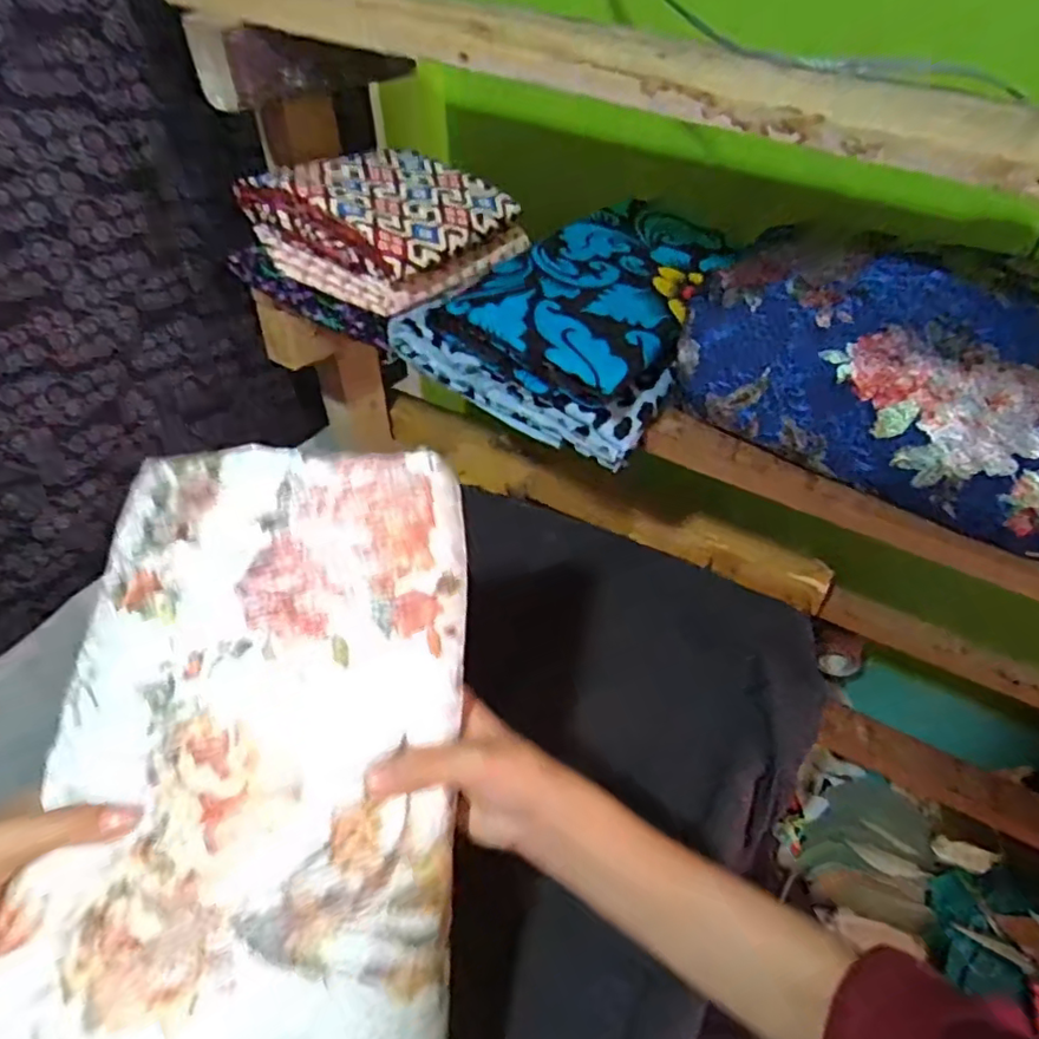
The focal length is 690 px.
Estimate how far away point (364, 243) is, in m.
0.554
